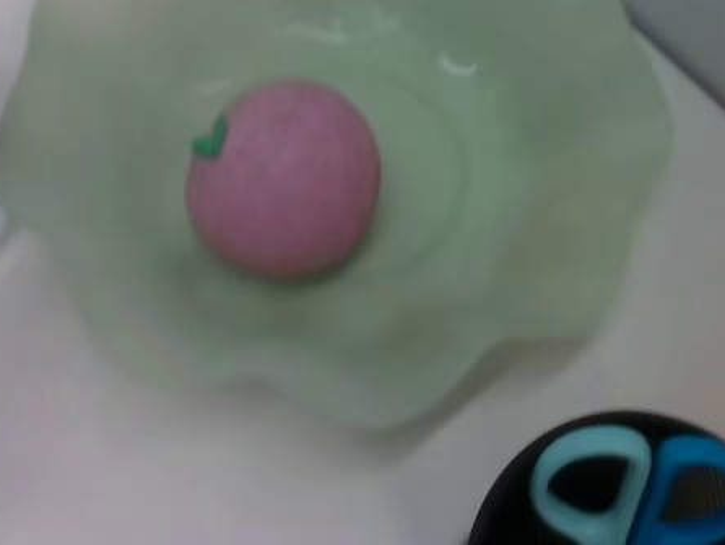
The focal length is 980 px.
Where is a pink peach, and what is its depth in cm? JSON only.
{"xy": [283, 178], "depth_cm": 31.0}
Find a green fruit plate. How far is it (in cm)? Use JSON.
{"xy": [542, 57], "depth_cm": 37.6}
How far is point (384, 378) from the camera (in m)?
0.299
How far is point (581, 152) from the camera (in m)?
0.357
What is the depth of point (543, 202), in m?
0.358
